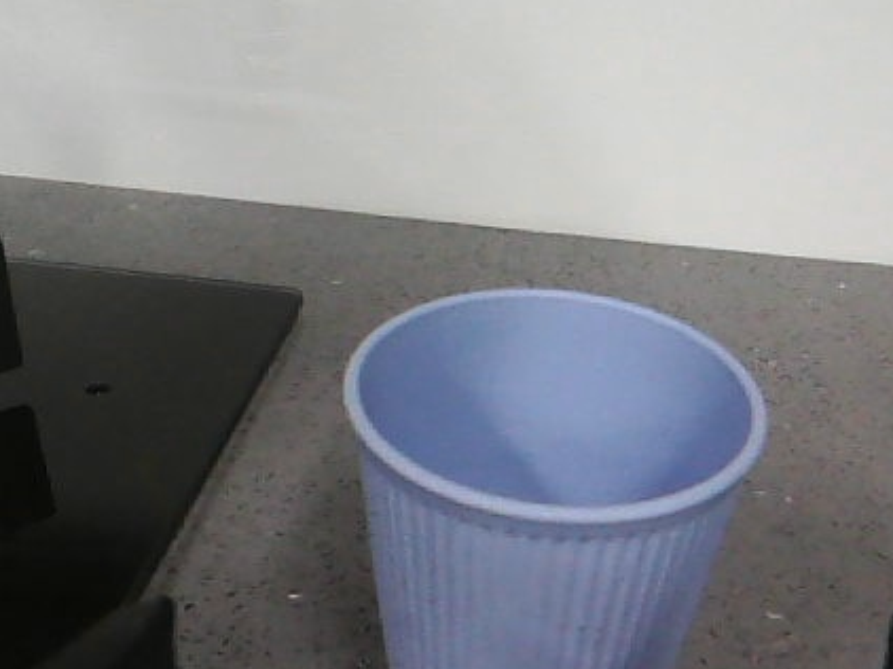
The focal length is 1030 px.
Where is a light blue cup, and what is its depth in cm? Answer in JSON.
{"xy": [561, 441], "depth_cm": 25.4}
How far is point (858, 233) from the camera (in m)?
0.521
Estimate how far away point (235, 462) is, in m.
0.349
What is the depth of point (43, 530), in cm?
30.4
